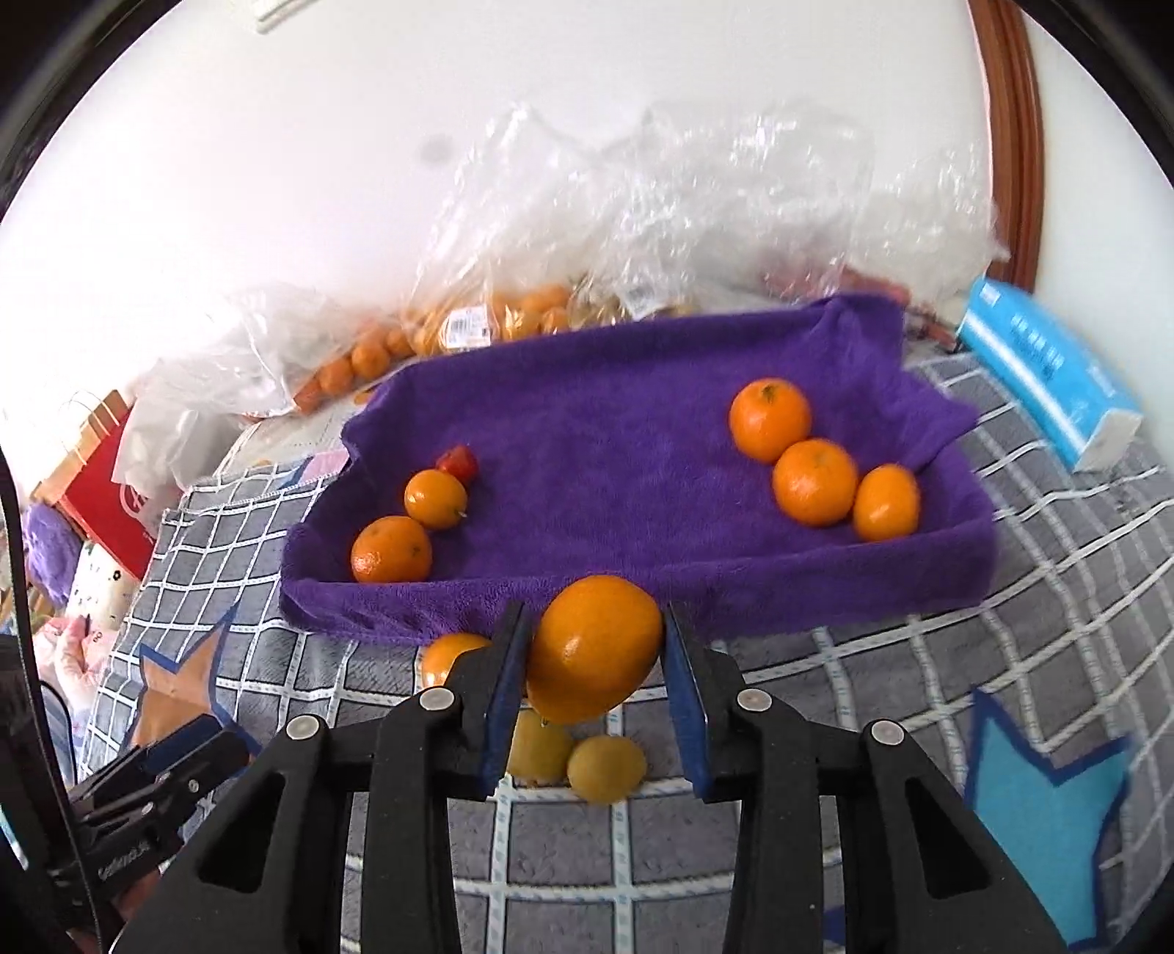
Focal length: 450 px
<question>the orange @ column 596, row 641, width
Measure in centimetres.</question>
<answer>2.9 cm</answer>
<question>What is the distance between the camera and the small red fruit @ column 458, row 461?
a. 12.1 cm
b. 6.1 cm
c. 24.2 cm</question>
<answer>c.</answer>
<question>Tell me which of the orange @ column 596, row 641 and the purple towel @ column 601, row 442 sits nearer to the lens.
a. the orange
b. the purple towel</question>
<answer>a.</answer>
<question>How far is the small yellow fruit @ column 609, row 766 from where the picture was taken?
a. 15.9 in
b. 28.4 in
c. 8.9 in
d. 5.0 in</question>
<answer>d.</answer>
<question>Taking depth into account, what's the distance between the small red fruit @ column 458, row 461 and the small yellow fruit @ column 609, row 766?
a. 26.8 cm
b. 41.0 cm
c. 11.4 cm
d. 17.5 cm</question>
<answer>d.</answer>
